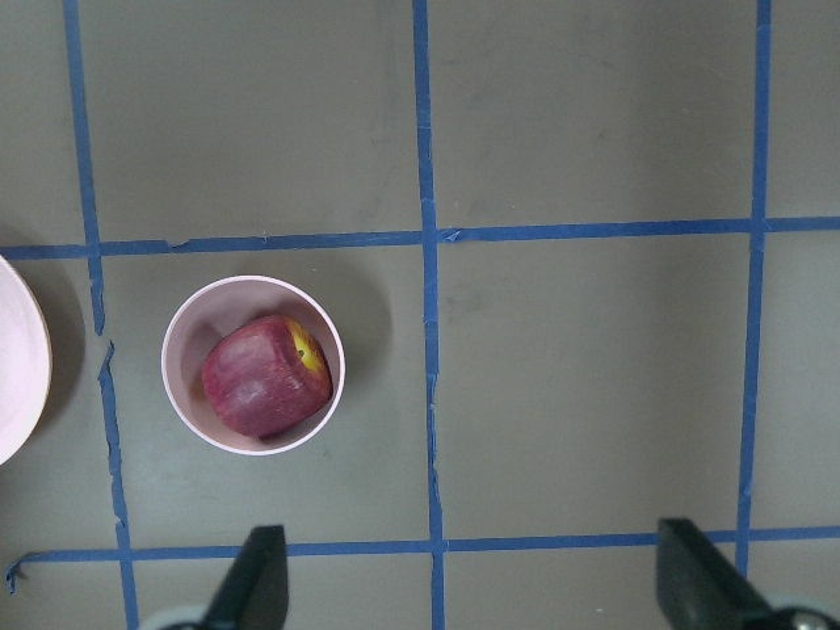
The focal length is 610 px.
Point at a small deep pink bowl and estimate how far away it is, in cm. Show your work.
Pixel: (229, 302)
Edges: (162, 365), (344, 365)
Apparent size = 344 - 162 = 182 px
Real size: about 11.8 cm
Distance = focal length * real size / apparent size = 610 * 11.8 / 182 = 39.5 cm
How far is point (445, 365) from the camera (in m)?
0.45
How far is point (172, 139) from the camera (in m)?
0.43
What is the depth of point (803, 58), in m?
0.42
